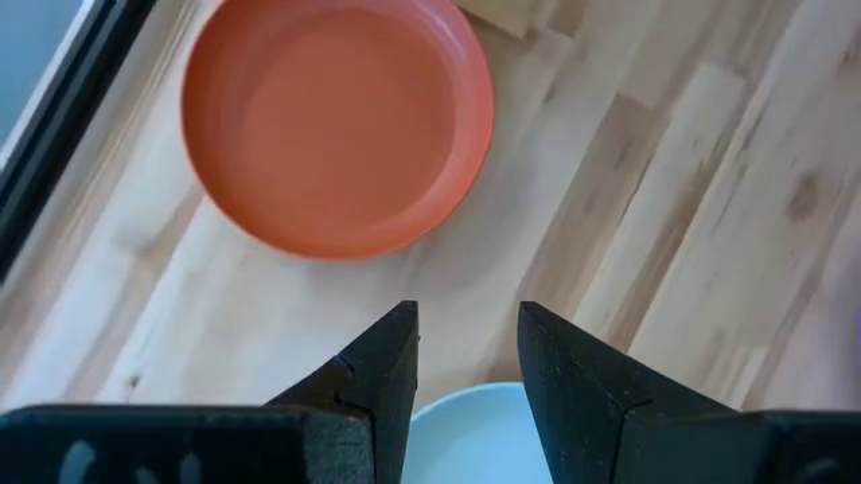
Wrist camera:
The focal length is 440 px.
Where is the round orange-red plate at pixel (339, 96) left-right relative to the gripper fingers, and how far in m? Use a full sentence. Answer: In the left-right direction, the round orange-red plate at pixel (339, 96) is displaced from the claw by 0.08 m to the left.
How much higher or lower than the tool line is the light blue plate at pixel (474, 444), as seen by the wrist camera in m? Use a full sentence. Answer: In the gripper's frame, the light blue plate at pixel (474, 444) sits relative to its pointing line, up or down, at 0.17 m down.
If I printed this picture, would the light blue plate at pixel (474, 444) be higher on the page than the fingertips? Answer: No.
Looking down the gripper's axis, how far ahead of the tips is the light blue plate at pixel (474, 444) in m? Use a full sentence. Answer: Looking down the gripper's axis, the fingertips are behind the light blue plate at pixel (474, 444) by 0.14 m.
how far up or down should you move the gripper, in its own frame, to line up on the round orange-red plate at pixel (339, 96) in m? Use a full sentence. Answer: Aligning the fingers with the round orange-red plate at pixel (339, 96), as seen in the wrist camera, takes a vertical move of 0.05 m up.
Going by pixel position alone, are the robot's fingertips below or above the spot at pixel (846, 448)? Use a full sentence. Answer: In the photo, the robot's fingertips are above the spot at pixel (846, 448).
